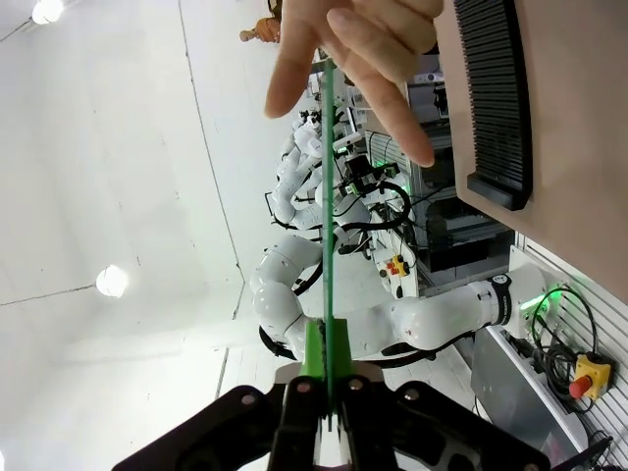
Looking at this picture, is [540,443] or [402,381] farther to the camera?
[402,381]

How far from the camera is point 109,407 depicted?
123.20 inches

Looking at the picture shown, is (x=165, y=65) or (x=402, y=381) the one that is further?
(x=165, y=65)

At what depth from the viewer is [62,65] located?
3.811 metres

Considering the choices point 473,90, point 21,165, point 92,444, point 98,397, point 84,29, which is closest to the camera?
point 473,90

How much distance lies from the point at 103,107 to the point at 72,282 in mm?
2959

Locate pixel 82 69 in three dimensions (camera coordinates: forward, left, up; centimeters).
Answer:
(392.8, 342.8, 257.8)

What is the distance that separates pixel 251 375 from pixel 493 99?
3.526 m

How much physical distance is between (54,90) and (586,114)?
600.6 cm

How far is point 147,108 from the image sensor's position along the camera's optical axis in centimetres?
438.5

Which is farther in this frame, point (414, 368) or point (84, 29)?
point (84, 29)

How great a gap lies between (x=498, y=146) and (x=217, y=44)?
476.1 centimetres

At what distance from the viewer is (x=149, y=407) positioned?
3.136m

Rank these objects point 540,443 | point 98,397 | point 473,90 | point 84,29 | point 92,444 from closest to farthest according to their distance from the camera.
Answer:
point 473,90, point 540,443, point 92,444, point 98,397, point 84,29

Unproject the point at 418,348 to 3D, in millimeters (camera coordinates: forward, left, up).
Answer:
(729, -224, -228)

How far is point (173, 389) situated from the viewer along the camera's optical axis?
3.399 meters

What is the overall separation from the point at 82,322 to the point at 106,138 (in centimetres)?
301.1

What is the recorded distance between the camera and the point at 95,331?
4671 millimetres

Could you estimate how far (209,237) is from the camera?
529.2 cm

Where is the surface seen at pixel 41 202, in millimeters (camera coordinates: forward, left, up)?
(4480, 4452, 681)

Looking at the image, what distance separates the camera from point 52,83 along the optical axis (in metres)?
3.874

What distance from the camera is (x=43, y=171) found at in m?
4.328

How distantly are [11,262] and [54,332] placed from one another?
4.144 feet
